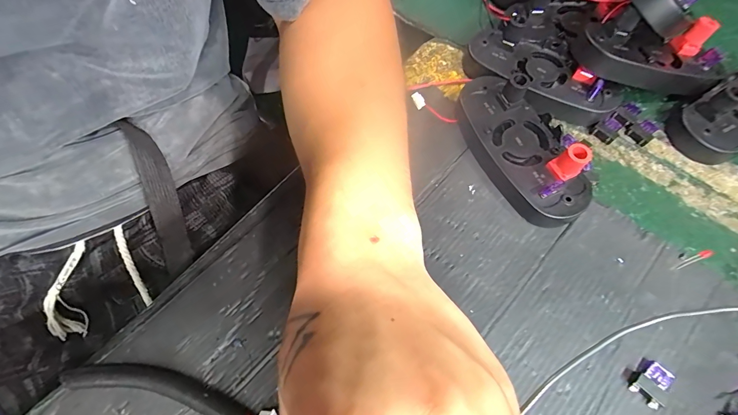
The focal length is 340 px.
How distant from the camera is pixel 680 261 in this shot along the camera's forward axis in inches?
8.22

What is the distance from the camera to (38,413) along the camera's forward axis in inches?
7.23

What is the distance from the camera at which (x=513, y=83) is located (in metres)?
0.22

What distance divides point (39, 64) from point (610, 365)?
421 millimetres

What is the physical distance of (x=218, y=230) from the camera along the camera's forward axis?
36.1 cm

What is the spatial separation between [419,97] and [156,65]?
8.15 inches

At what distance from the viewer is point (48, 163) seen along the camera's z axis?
27.0cm

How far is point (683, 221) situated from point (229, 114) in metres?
0.41

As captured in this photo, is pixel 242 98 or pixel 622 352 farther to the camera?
pixel 242 98

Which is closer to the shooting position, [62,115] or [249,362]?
[249,362]

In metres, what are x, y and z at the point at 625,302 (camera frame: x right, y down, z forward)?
(0.150, 0.056, 0.201)

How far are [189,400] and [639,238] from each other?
27.4 cm

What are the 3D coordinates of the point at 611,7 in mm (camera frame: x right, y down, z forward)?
(195, -160, 277)

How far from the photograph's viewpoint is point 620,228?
0.22 meters

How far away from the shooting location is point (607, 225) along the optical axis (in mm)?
221

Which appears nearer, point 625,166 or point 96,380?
point 96,380

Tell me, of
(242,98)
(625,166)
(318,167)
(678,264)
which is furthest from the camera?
(242,98)

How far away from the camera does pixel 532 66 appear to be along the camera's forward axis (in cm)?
25.8

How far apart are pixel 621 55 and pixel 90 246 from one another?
0.48 metres

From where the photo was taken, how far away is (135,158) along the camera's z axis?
0.967 ft

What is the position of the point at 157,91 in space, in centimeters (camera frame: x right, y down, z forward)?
(-18.0, -9.8, 29.3)

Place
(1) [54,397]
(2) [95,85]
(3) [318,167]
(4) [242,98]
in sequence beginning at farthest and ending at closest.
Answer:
(4) [242,98] > (2) [95,85] > (1) [54,397] > (3) [318,167]

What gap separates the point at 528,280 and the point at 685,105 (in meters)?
0.19
